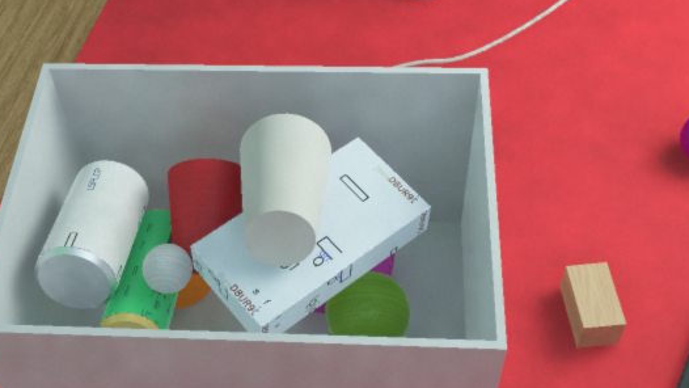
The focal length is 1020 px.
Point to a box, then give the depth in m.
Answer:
(339, 253), 0.788 m

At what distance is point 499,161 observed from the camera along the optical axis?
107.0cm

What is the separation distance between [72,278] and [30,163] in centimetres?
10.6

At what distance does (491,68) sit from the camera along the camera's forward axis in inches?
45.24

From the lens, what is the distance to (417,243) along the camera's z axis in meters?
1.008

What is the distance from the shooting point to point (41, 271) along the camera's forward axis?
79.0 cm

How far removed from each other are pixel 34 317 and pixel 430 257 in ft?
1.242

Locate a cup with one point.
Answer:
(283, 186)

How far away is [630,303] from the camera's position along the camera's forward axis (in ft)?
3.179

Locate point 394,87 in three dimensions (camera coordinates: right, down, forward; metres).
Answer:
(0.043, -0.091, 0.864)

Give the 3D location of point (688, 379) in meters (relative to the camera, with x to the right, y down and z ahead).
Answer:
(0.299, 0.161, 0.908)

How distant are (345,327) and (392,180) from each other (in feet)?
0.446

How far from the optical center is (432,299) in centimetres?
97.0

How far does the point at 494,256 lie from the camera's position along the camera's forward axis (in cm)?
74.1

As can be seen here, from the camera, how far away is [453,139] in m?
0.918
